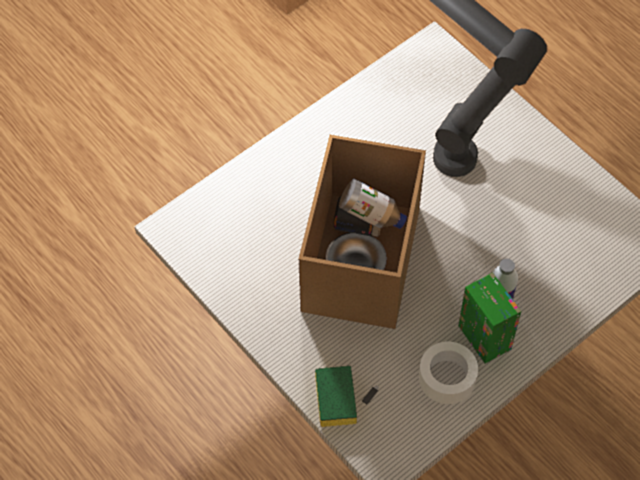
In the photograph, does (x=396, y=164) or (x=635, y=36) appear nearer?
(x=396, y=164)

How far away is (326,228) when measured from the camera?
2.880 meters

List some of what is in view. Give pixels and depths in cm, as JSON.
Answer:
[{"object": "sponge", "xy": [335, 396], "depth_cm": 264.3}, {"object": "box", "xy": [489, 318], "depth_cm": 258.2}]

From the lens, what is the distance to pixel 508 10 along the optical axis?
13.264 feet

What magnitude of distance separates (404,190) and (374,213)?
0.520 feet

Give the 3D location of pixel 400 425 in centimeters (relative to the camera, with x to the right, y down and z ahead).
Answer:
(15.9, 36.5, 265.1)

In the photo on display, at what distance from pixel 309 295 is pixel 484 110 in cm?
51.6

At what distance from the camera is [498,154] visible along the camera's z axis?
9.775 feet

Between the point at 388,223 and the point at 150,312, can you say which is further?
the point at 150,312

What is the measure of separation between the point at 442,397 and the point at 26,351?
1292 mm

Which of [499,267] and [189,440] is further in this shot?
[189,440]

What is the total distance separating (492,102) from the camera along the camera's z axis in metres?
2.693

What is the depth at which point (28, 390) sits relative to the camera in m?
3.413

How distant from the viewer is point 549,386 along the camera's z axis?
3411mm

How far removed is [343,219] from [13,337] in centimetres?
113.7

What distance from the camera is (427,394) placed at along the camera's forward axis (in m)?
2.677

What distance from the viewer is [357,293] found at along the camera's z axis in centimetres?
266.1

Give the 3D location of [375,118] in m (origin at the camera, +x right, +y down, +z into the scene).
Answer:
(0.125, -0.274, 3.032)
